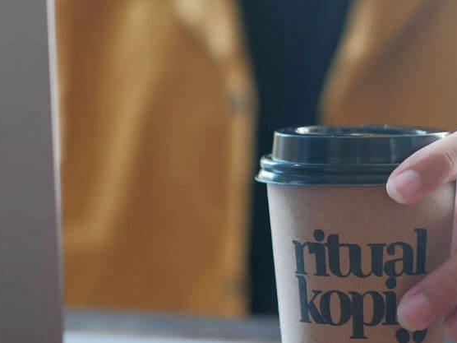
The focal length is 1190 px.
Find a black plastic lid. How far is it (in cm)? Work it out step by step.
Position in the image: (342, 153)
Edges: (261, 164), (447, 133)
Size in pixels = √((447 − 261)² + (164 − 133)²) = 189 px
Actual size ≈ 7.9 cm
Depth = focal length × actual size ÷ size in pixels = 1190 × 7.9 ÷ 189 = 49.7 cm
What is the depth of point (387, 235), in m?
0.496
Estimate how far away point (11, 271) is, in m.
0.509
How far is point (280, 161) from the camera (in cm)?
50.9
